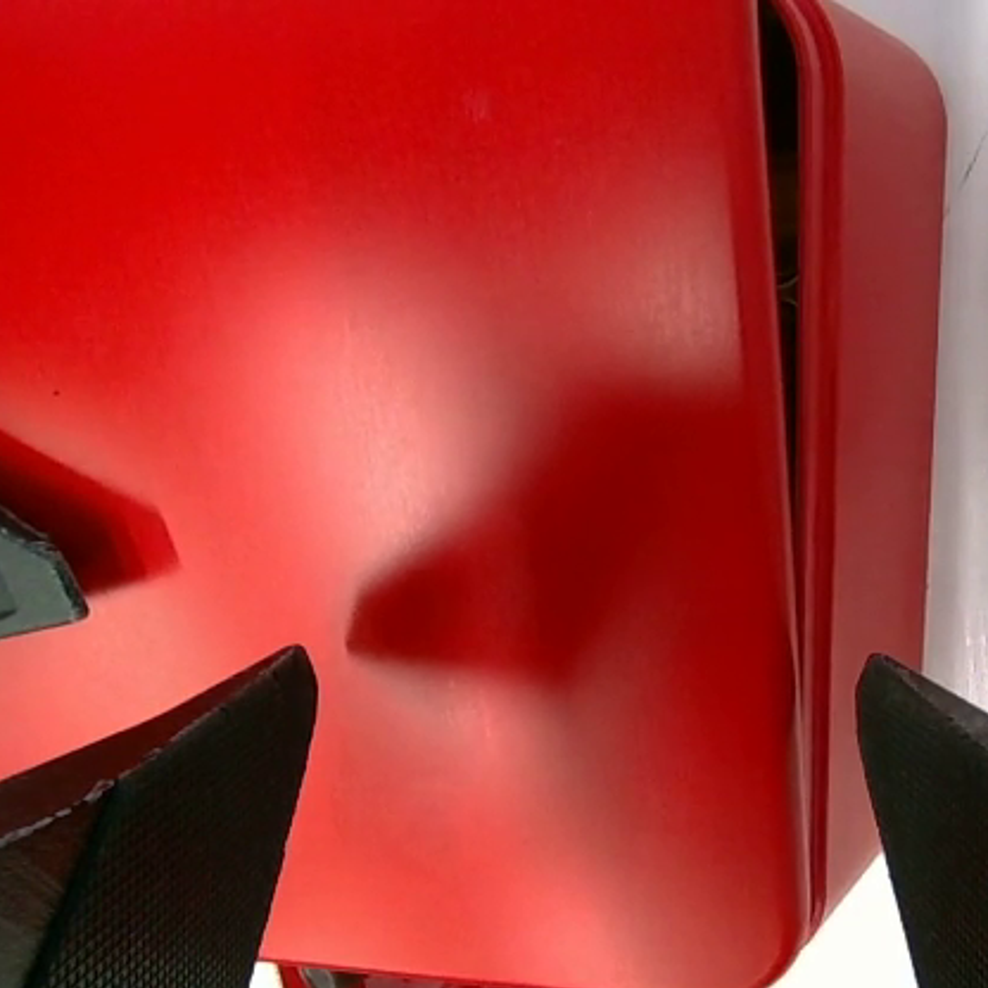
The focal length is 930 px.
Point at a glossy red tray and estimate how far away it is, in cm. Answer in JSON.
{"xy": [350, 319], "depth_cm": 13.3}
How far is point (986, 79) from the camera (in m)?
0.173
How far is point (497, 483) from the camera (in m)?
0.136
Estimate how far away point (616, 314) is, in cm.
12.3
